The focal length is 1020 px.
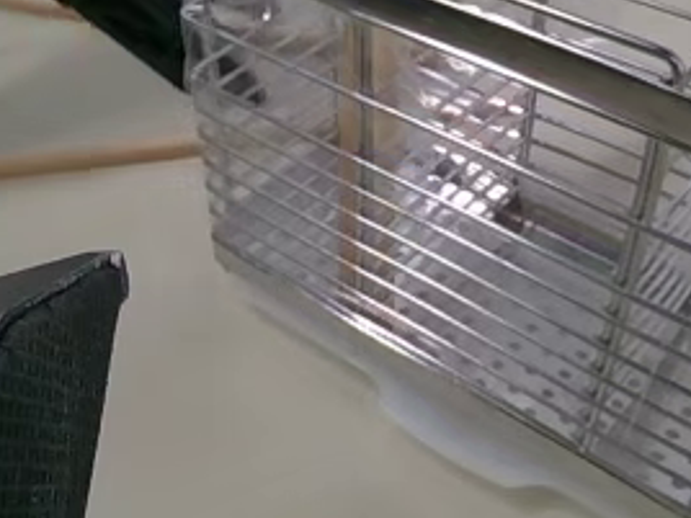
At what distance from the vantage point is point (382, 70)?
25.4 centimetres

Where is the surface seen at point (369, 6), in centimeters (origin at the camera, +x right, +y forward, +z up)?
(0.5, 20.7, 5.2)

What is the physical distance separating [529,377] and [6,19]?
0.978 ft

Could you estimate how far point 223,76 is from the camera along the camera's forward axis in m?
0.284

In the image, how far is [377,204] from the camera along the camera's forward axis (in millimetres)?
264

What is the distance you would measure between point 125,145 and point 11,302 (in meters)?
0.308

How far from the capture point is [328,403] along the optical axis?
29.9 cm

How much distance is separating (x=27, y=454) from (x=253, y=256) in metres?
0.247

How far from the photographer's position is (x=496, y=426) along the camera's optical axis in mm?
290

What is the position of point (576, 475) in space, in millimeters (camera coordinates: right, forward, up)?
(63, 281, -59)

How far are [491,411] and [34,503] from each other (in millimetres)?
224

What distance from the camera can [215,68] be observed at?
0.913 feet

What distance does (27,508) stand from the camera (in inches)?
2.96

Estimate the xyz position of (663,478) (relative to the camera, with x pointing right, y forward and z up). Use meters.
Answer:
(0.084, 0.271, -0.058)

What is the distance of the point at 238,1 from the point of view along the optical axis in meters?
0.263

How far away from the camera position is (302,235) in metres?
0.317
